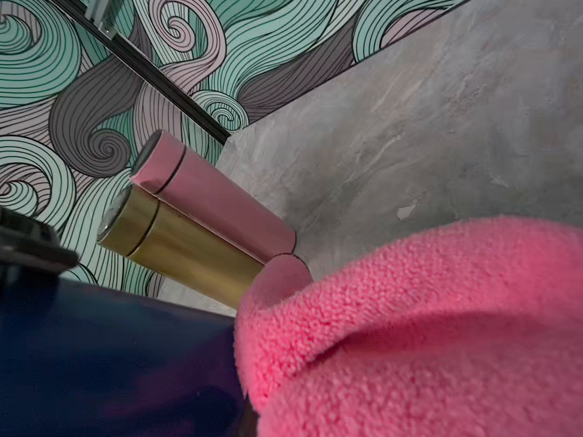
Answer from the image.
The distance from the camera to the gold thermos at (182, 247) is thirty centimetres.
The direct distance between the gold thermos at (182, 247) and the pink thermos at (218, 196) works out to seven centimetres.
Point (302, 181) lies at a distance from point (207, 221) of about twenty centimetres.
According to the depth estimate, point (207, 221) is thirty-five centimetres from the camera.
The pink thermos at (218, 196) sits thirty-four centimetres from the camera.
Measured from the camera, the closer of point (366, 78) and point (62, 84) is point (366, 78).
